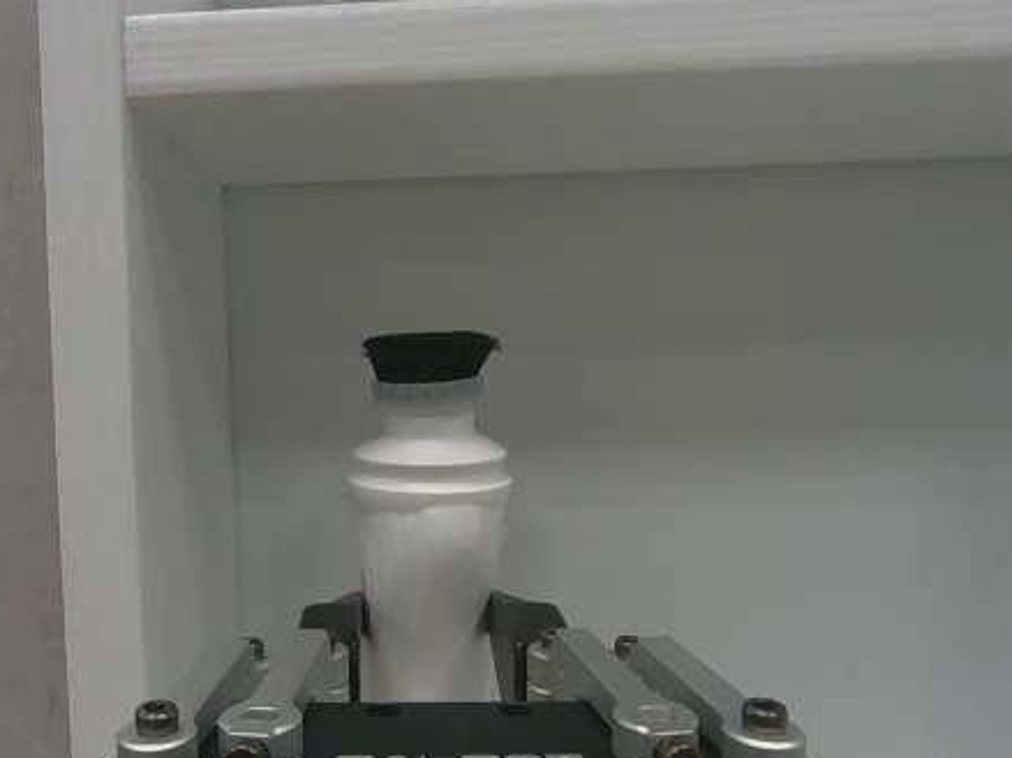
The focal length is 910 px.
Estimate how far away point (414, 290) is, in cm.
28.1
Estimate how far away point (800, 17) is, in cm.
17.9
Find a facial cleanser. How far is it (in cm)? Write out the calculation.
Location: (426, 544)
Endpoints: (361, 516), (504, 516)
Size in the image = 504 - 361 = 143 px
Physical size ≈ 3.4 cm
Distance = focal length · physical size / size in the image = 910 · 3.4 / 143 = 21.6 cm
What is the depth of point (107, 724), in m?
0.190
